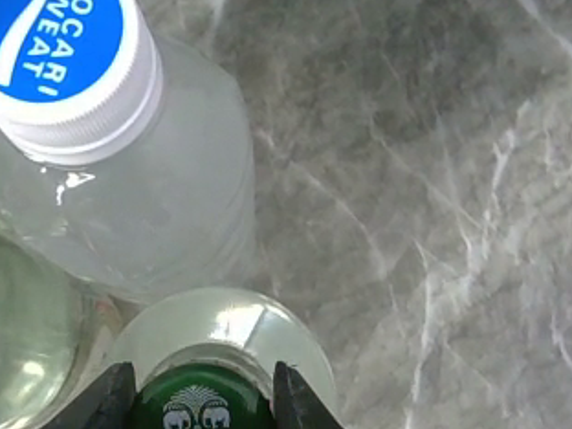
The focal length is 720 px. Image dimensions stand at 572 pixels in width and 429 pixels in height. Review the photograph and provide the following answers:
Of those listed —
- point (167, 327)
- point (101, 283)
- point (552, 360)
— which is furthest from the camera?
point (552, 360)

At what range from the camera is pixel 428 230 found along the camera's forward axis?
12.67 inches

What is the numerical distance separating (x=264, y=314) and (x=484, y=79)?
0.210 meters

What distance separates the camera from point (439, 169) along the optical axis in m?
0.327

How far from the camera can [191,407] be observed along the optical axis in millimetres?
116

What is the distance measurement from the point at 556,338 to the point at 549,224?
0.049 m

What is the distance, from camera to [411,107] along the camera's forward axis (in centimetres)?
33.2

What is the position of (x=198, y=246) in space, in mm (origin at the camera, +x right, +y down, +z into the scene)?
(-22, 8, 177)

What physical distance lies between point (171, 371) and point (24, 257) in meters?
0.102

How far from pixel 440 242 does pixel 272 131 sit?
0.089m

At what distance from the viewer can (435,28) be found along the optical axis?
0.340m

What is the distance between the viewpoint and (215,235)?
0.588ft

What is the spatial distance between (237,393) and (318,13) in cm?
25.4

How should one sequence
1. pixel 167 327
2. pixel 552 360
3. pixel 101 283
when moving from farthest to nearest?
1. pixel 552 360
2. pixel 101 283
3. pixel 167 327

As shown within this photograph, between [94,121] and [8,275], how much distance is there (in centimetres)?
9.4

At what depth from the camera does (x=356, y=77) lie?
0.334 meters

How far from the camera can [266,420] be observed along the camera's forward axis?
114 millimetres

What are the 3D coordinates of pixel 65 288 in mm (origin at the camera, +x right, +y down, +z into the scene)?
(-67, 22, 213)

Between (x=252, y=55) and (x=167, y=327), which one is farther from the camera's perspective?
(x=252, y=55)

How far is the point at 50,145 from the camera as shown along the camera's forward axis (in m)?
0.119

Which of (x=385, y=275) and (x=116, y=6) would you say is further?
(x=385, y=275)

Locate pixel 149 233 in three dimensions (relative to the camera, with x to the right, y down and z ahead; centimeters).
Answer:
(-3.0, 0.4, 15.8)
